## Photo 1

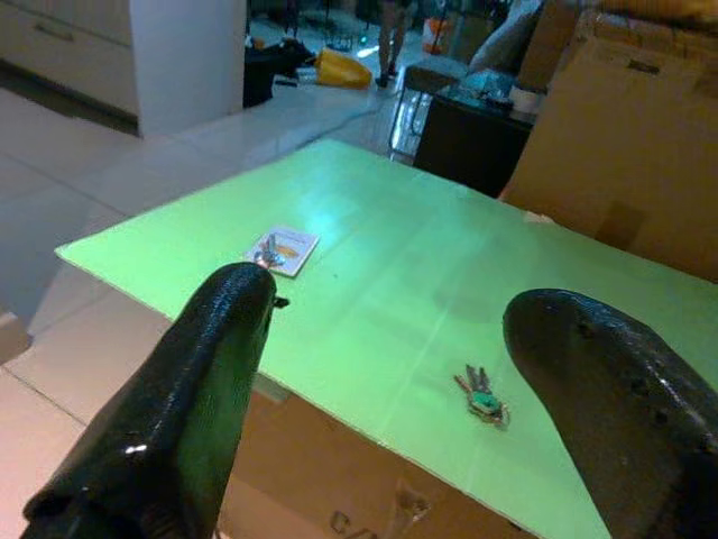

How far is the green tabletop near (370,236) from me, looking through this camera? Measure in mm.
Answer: 500 mm
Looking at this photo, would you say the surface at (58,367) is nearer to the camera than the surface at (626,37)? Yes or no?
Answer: no
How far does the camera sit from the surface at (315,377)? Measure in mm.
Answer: 321 mm
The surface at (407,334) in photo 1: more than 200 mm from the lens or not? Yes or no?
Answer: yes
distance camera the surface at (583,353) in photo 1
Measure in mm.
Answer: 79 mm
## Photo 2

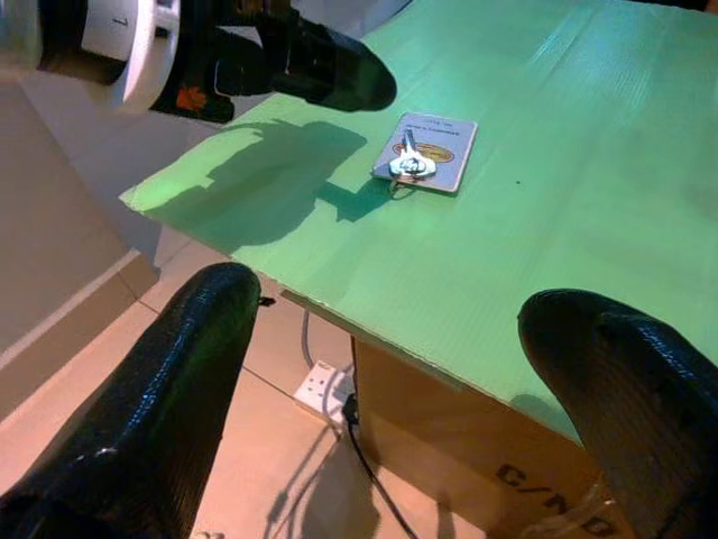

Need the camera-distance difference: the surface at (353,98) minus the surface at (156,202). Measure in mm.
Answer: -43 mm
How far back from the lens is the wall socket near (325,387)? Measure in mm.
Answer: 790 mm
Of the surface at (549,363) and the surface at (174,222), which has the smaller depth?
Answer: the surface at (549,363)
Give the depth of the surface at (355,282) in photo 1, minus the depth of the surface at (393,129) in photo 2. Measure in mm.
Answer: 121 mm
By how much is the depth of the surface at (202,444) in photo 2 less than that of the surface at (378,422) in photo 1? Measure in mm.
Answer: 229 mm
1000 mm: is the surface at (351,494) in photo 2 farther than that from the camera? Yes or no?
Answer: no
